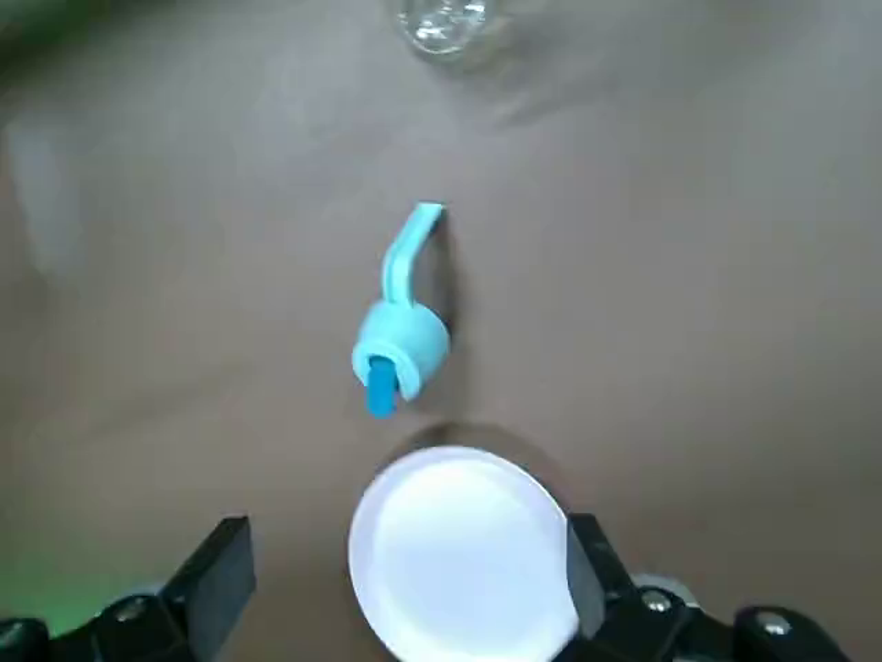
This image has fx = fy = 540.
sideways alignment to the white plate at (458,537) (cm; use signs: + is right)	+2.0
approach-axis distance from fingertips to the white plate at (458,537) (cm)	25.2
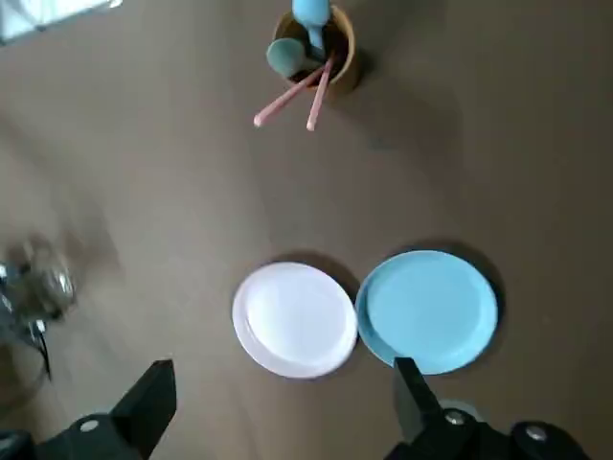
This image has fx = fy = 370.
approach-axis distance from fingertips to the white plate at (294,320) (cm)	38.8
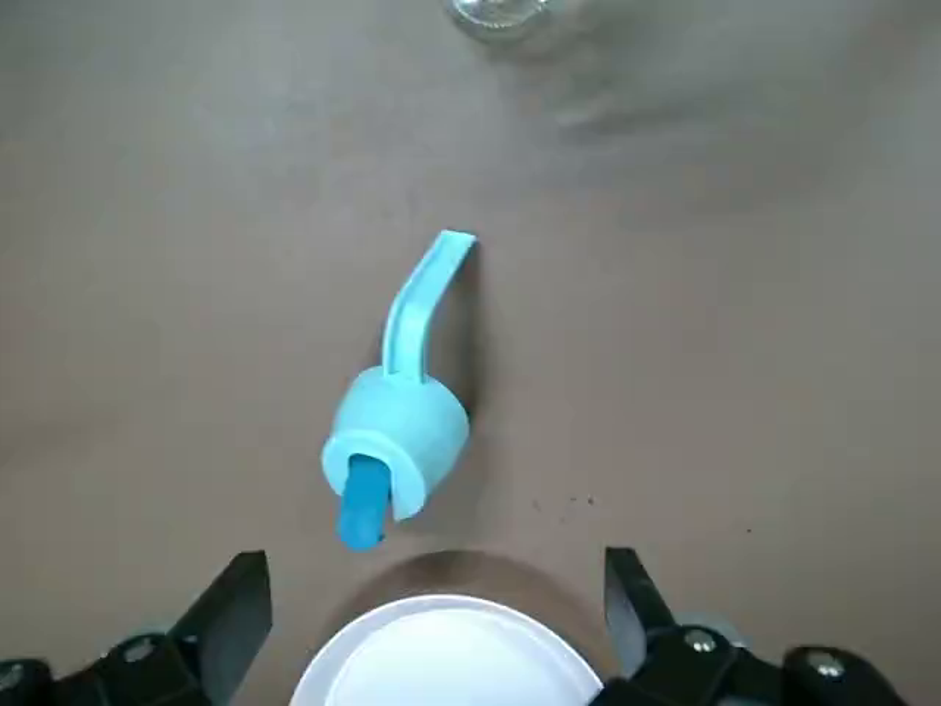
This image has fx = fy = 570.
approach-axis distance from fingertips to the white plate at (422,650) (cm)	13.7
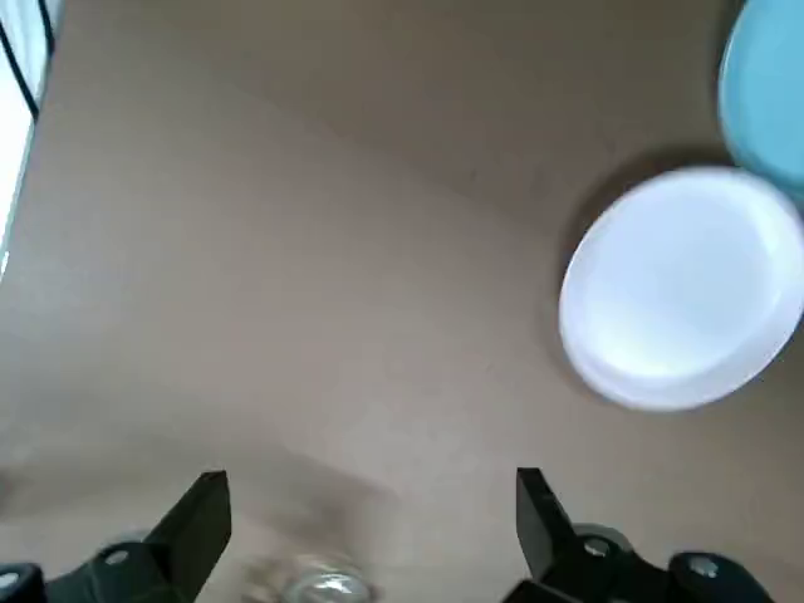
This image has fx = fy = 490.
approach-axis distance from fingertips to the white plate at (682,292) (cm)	22.6
